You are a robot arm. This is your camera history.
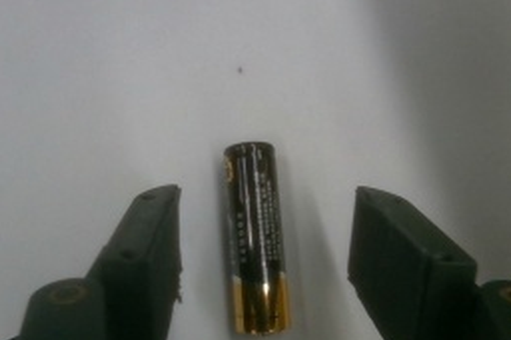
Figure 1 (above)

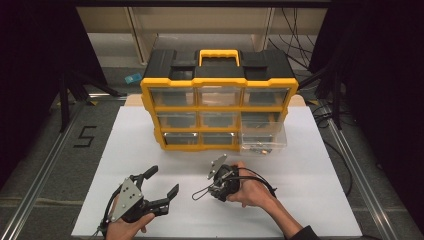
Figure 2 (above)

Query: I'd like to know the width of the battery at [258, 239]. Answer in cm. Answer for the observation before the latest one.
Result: 1.4 centimeters
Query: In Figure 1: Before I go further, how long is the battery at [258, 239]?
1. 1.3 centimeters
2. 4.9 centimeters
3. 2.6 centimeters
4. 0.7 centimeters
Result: 2
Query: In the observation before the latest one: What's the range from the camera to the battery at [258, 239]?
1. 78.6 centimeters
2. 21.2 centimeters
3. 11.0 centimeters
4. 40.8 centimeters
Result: 3
